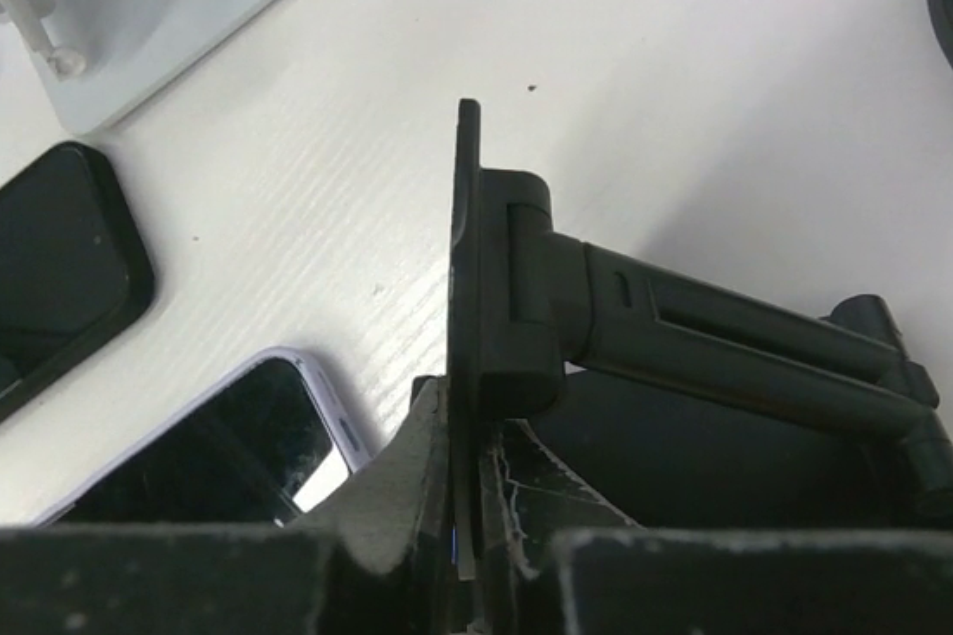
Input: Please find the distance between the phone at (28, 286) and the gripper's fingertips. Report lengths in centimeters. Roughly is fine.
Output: 20 cm.
